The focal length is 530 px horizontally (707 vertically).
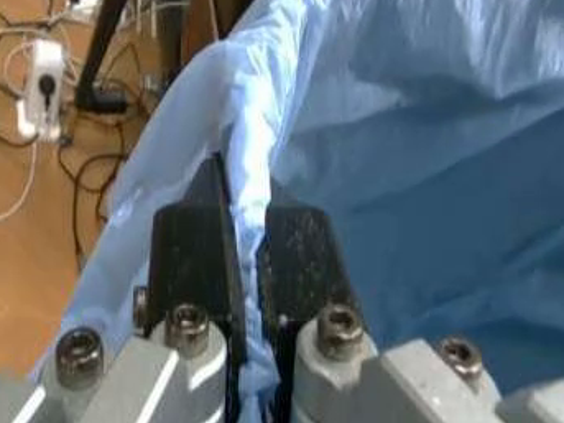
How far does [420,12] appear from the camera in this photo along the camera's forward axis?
0.575ft

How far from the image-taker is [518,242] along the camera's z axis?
9.42 inches

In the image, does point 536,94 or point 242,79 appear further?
point 536,94

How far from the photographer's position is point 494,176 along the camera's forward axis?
22.5 centimetres

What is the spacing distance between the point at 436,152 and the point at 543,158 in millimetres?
39

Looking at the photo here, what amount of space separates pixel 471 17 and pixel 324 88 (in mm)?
48

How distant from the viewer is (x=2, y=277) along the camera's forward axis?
93.4cm

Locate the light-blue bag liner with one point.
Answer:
[489, 124]

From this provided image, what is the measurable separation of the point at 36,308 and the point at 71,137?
38.7 centimetres

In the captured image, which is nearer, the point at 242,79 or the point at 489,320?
the point at 242,79

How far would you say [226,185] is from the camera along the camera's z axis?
0.110m

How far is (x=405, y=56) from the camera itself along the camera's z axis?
0.609 feet

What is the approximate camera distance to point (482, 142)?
8.50 inches

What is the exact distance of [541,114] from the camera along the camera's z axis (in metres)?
0.209

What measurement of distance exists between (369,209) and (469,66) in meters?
0.058

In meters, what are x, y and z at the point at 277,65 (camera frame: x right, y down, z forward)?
(-0.001, -0.027, 0.130)

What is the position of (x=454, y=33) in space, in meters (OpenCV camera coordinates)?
(0.055, -0.043, 0.183)

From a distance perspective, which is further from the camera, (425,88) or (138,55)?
(138,55)
